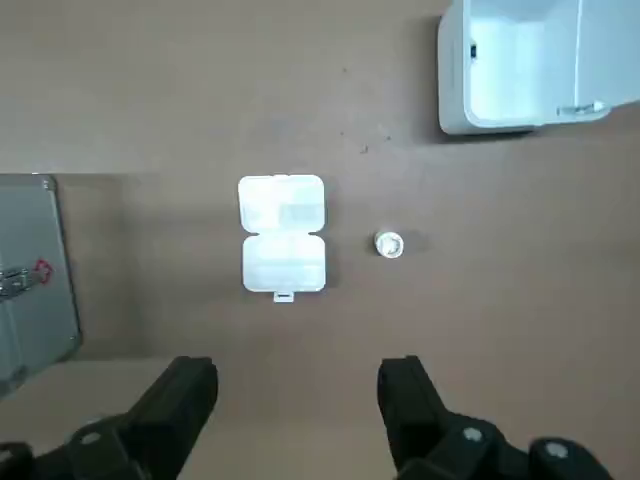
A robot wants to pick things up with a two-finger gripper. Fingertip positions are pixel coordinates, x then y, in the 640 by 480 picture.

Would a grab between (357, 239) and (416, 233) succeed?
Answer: Yes

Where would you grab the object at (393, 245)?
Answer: [[371, 254], [403, 229]]

